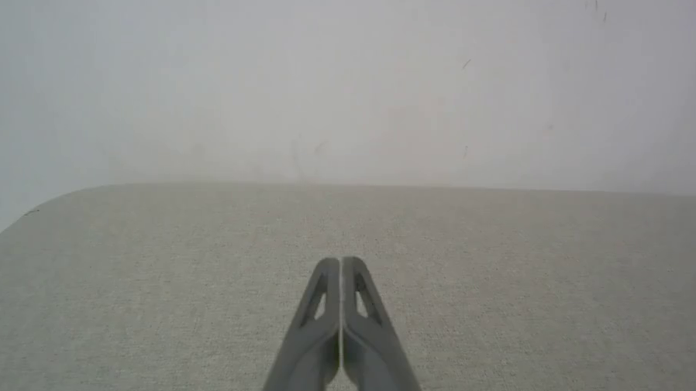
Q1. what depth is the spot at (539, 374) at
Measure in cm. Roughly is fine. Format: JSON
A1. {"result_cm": 21}

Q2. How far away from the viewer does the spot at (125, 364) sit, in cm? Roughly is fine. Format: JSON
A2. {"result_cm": 22}

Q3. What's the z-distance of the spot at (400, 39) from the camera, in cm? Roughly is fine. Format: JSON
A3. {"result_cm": 51}

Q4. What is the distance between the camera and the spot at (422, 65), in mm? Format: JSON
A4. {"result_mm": 530}

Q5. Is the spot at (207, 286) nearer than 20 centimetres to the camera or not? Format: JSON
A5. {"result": false}

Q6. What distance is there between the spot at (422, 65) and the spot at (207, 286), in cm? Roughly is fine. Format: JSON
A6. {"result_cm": 41}

